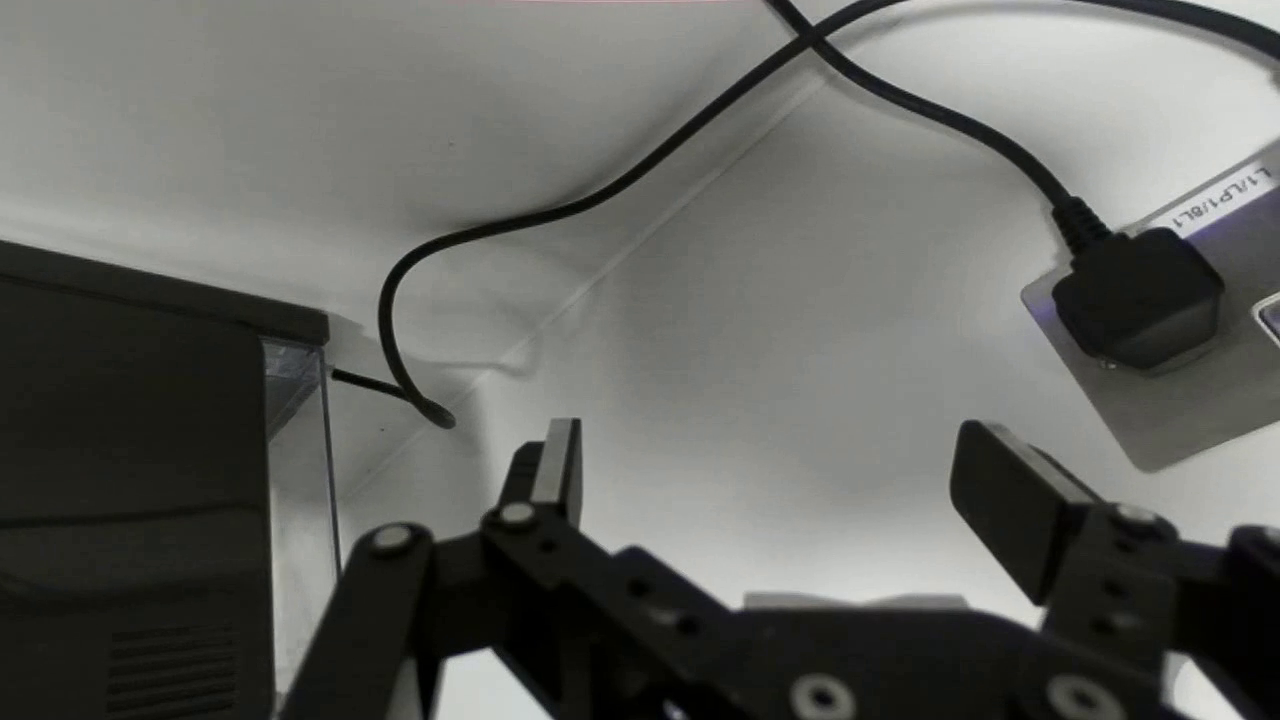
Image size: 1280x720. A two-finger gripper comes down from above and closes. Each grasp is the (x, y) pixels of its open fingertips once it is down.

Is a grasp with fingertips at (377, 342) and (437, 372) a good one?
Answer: No

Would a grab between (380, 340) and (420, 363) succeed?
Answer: No

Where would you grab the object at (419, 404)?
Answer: [[382, 367], [421, 336]]

